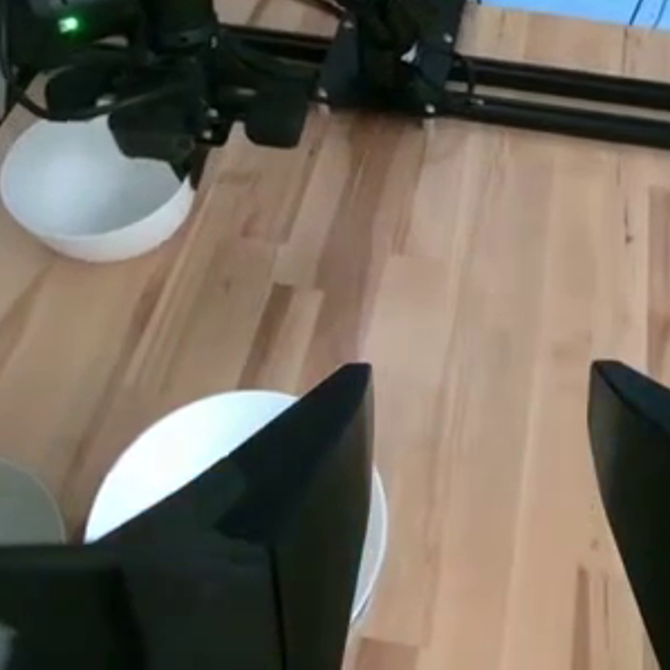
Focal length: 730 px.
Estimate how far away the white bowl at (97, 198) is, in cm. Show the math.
Real size ≈ 15.2 cm
Edges: (16, 139), (159, 242)
Apparent size = √((159 - 16)² + (242 - 139)²) = 176 px
Distance = focal length × real size / apparent size = 730 × 15.2 / 176 = 63.0 cm
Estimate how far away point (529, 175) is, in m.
0.681
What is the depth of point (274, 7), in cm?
81.0
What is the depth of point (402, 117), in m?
0.720
